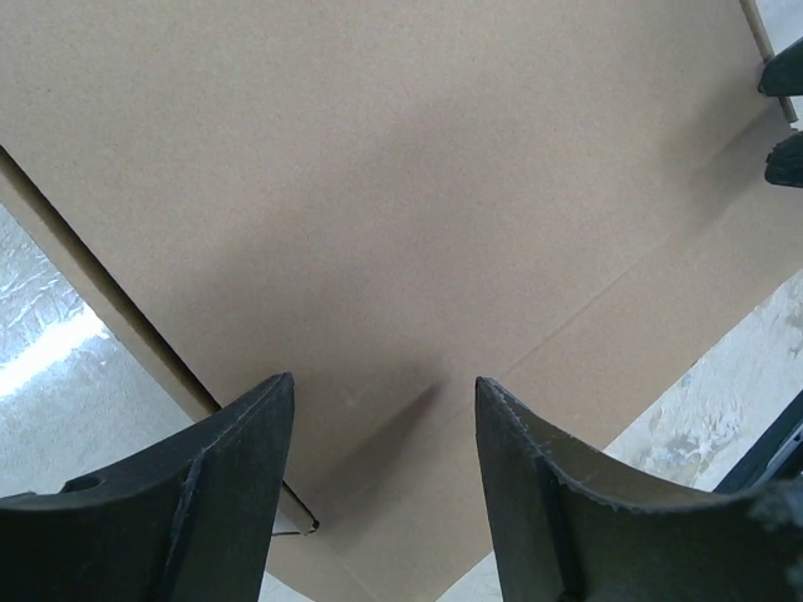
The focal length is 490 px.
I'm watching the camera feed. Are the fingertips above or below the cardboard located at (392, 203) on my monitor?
below
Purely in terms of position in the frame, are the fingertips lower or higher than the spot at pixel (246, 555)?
higher
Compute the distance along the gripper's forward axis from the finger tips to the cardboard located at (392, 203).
4.9 centimetres
